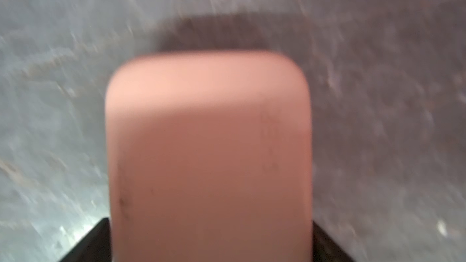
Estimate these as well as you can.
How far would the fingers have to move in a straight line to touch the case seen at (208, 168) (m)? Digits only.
0.038
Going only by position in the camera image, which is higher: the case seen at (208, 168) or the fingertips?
the case seen at (208, 168)
